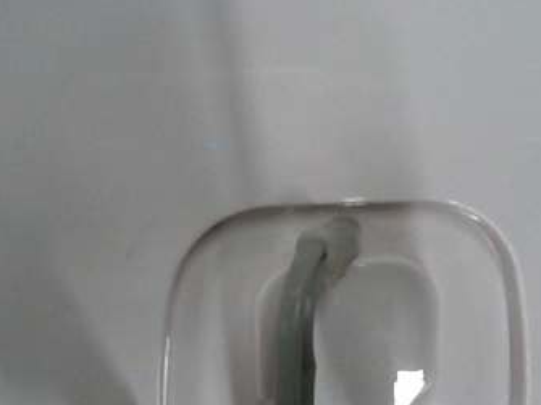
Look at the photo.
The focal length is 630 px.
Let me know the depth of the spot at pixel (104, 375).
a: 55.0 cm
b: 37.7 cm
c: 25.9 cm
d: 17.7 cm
d

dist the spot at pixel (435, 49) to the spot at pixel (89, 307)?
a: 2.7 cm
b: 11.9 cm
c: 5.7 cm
b

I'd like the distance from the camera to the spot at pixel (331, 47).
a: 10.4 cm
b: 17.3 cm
b

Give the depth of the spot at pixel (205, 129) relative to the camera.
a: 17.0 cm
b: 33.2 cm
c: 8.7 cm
a

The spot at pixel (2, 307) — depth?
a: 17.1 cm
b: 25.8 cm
a

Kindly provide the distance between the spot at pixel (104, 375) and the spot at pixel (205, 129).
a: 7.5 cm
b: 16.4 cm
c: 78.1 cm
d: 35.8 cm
a

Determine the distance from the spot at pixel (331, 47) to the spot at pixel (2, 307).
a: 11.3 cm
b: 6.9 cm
a

